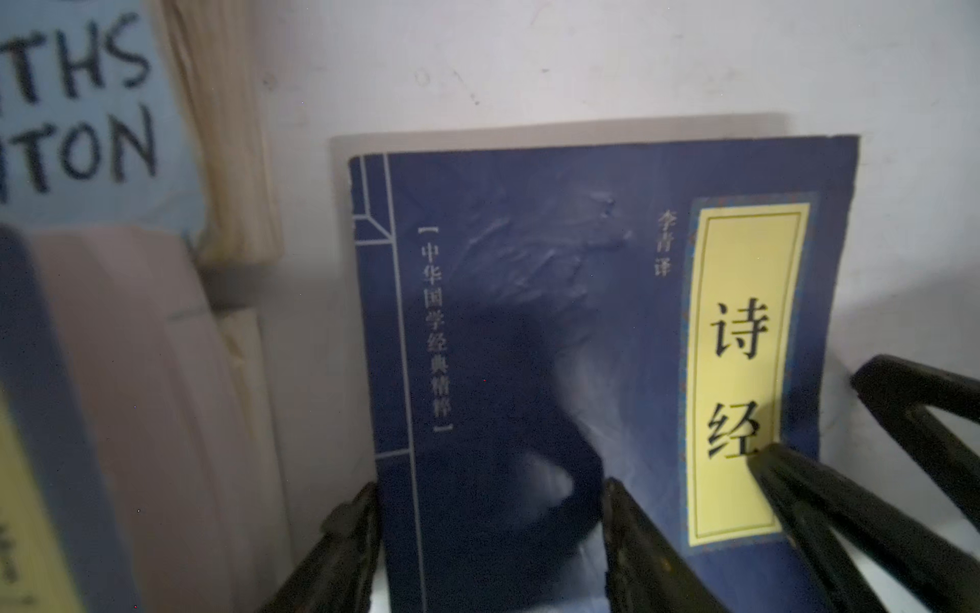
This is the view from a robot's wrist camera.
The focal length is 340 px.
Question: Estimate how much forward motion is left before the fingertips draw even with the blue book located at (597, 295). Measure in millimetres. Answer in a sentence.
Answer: To be level with the blue book located at (597, 295), the gripper must still advance 18 millimeters.

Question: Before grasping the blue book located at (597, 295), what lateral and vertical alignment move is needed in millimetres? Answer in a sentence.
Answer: Centering the claw on the blue book located at (597, 295) means moving it 29 millimeters right and 49 millimeters up.

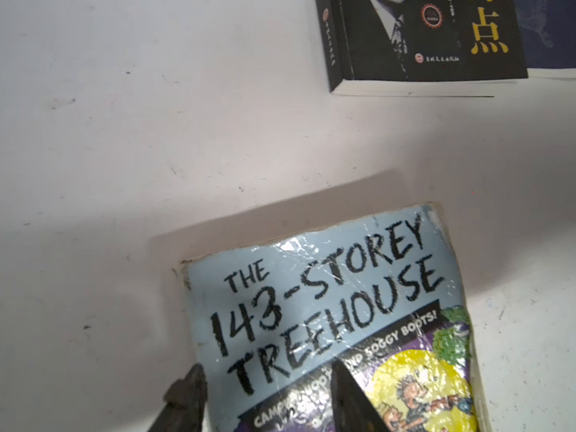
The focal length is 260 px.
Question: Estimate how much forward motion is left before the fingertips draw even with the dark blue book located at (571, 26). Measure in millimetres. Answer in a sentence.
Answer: To be level with the dark blue book located at (571, 26), the gripper must still advance 207 millimeters.

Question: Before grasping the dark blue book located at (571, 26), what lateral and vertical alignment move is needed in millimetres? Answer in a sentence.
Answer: Centering the claw on the dark blue book located at (571, 26) means moving it 260 millimeters right and 129 millimeters up.

